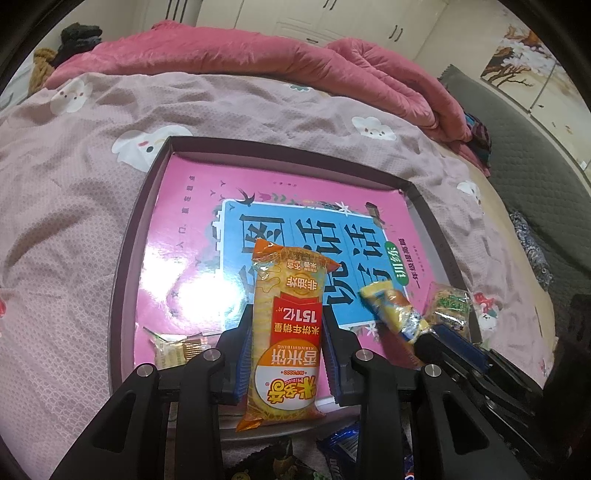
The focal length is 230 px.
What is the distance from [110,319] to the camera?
86 millimetres

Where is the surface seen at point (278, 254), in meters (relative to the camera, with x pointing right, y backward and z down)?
(-0.006, -0.112, 0.001)

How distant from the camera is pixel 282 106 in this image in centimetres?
28.6

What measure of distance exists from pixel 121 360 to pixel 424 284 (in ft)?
0.881

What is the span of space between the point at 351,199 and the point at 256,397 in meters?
0.220

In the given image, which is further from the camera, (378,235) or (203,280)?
(378,235)

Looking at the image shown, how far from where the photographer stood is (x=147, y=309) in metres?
0.121

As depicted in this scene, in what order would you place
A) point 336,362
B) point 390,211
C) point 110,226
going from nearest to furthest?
point 336,362 < point 110,226 < point 390,211

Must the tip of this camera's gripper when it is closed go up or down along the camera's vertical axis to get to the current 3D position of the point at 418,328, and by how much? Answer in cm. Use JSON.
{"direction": "down", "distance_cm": 2.0}

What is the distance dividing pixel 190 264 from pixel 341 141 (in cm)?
25.7

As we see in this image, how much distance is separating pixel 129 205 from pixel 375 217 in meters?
0.243

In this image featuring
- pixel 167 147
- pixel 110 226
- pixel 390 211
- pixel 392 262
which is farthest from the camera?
pixel 390 211

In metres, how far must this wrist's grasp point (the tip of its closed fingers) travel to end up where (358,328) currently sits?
0.066

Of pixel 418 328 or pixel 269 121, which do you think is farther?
pixel 269 121

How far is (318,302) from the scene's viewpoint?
109 millimetres

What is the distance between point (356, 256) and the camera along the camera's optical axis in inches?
7.96

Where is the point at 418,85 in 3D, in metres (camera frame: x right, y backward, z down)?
(0.502, -0.611, -0.659)

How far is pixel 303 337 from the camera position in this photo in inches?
3.93

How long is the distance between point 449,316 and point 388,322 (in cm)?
6.9

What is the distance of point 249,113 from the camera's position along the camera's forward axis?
268 mm

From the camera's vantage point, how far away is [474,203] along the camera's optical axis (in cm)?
33.7

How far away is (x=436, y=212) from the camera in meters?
0.282

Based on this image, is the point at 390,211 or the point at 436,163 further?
the point at 436,163

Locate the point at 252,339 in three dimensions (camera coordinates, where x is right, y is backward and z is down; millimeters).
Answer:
(-18, -98, 40)

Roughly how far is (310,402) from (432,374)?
58 mm

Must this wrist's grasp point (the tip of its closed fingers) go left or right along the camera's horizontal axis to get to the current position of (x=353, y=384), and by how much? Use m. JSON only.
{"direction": "right", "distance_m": 0.022}

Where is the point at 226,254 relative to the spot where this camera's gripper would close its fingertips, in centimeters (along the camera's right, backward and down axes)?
(-4.7, -3.2, -3.4)
